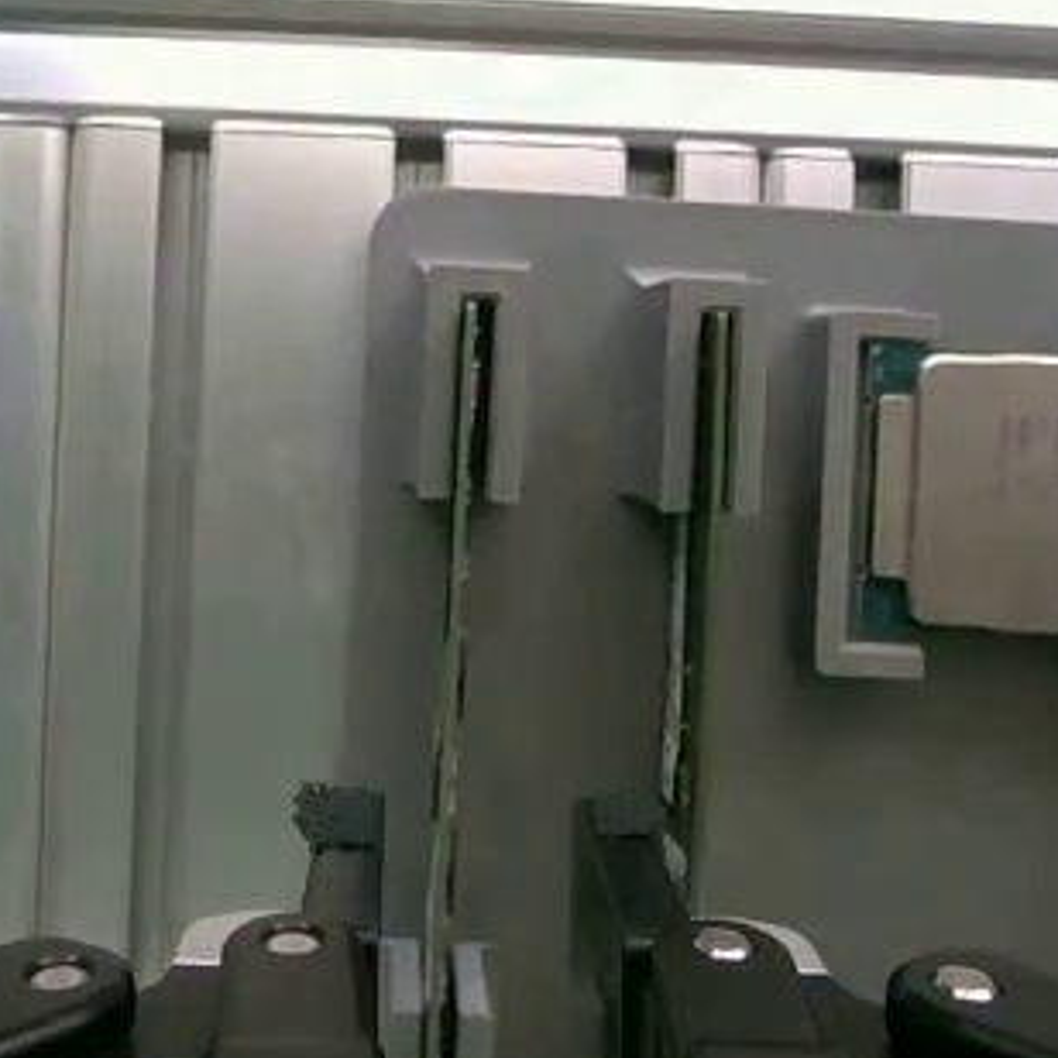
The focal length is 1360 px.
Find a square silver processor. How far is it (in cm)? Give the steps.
Location: (1028, 458)
Edge pixels: (1026, 629), (1037, 358)
Size in the image = √((1037 - 1026)² + (629 - 358)²) = 271 px
Real size ≈ 4.3 cm
Distance = focal length · real size / size in the image = 1360 · 4.3 / 271 = 21.6 cm
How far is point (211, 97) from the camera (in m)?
0.23
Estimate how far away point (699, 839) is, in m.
0.20
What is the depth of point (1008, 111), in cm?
23.6
